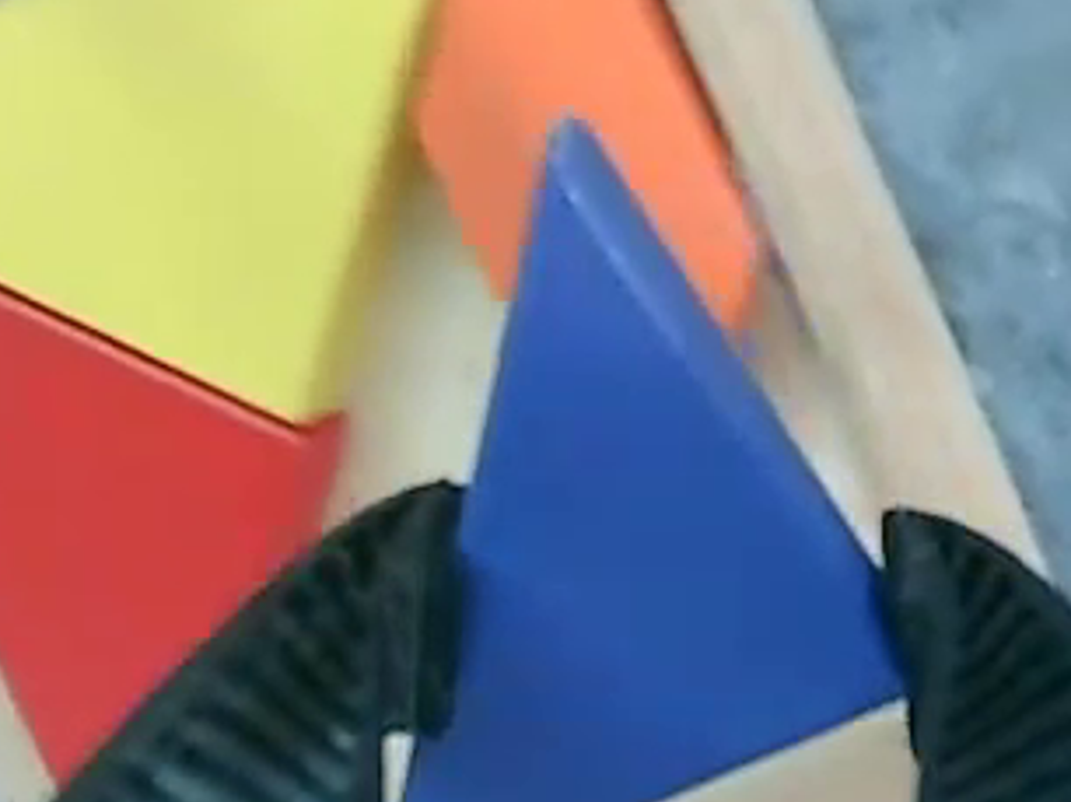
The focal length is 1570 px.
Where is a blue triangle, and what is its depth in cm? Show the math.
Position in the image: (673, 593)
Opposite edges: (467, 510), (877, 601)
Span in the image = √((877 − 467)² + (601 − 510)²) = 420 px
Real span ≈ 3.1 cm
Depth = focal length × real span ÷ span in the image = 1570 × 3.1 ÷ 420 = 11.6 cm
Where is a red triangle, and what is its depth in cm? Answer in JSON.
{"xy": [106, 506], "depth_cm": 16.2}
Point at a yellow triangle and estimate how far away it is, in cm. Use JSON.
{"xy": [152, 138], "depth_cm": 15.3}
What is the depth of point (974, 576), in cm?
11.4
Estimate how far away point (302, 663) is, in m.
0.101
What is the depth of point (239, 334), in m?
0.154
